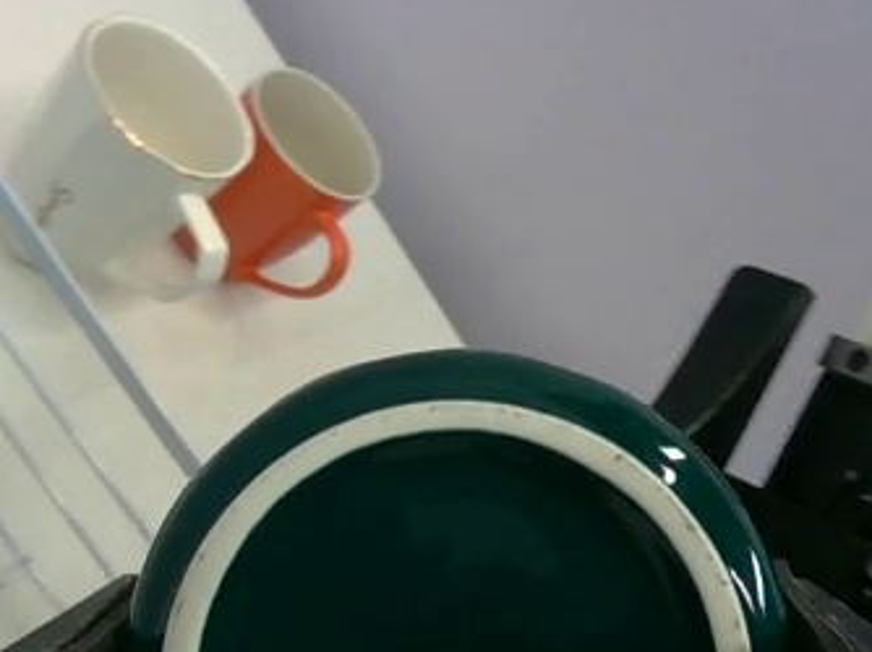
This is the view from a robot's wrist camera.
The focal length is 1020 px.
Which way the white mug at (126, 178) moves to reach the dark teal mug at (458, 637), left or right in the image: right.
Relative to the dark teal mug at (458, 637), the white mug at (126, 178) in camera depth is farther.
The answer for where the dark teal mug at (458, 637) is vertically in the image relative to the white mug at (126, 178) is down.
